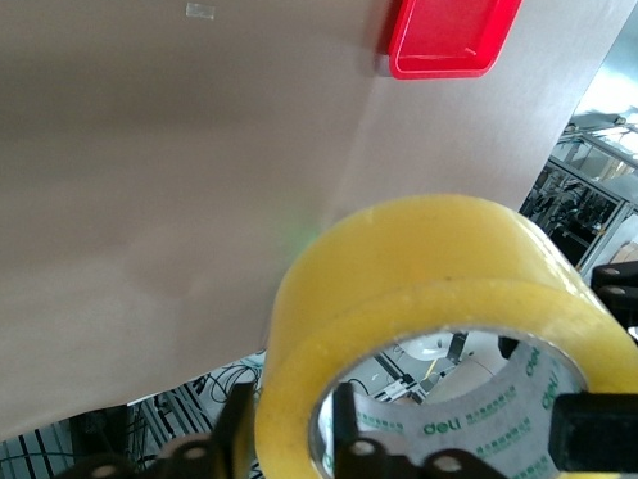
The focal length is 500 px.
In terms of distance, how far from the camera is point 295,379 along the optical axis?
12.3 centimetres

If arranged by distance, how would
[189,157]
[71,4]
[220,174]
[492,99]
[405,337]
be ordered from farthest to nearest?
[492,99] → [220,174] → [189,157] → [71,4] → [405,337]

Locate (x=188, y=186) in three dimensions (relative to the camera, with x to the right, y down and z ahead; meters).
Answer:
(-0.167, -0.067, 0.635)

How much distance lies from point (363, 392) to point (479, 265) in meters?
0.103

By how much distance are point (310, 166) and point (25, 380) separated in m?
0.486

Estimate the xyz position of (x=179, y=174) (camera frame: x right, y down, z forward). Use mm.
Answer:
(-172, -81, 614)

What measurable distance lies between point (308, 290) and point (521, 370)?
0.300 feet

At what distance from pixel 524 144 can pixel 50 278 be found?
105.1 centimetres

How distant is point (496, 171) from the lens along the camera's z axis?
3.880 feet

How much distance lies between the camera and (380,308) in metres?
0.112

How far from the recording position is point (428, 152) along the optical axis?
93.9 centimetres

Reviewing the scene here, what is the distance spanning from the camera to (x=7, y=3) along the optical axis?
403 mm

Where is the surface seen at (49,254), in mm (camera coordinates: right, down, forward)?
(-307, 17, 570)

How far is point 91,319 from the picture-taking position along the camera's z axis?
67.1 cm

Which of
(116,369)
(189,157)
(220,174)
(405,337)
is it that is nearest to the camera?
(405,337)

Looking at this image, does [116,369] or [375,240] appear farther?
[116,369]

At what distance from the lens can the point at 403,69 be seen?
2.323 feet

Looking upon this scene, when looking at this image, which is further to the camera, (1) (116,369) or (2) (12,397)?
(1) (116,369)

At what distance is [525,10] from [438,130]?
25.6 centimetres

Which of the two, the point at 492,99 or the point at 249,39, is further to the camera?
the point at 492,99

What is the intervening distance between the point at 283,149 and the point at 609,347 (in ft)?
2.005

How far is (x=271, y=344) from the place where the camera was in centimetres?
13.7

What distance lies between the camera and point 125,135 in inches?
21.17
